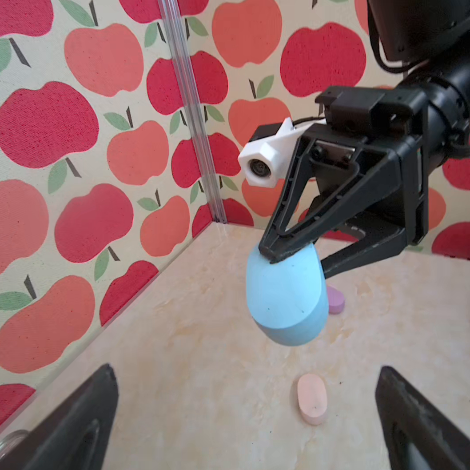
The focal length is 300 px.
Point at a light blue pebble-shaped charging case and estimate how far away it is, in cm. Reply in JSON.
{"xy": [285, 287], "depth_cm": 13.8}
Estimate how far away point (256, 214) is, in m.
0.945
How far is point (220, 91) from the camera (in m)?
0.806
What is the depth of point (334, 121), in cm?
16.9
